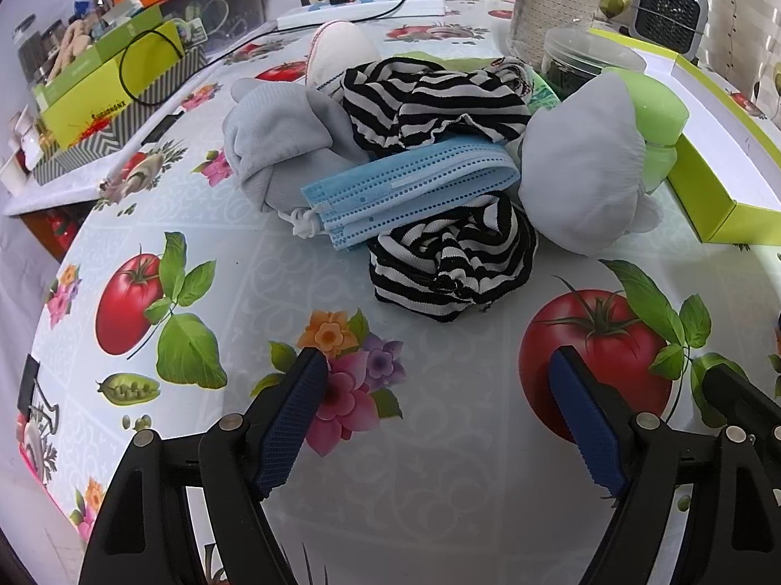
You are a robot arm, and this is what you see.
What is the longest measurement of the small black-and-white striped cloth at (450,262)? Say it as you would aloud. seven centimetres
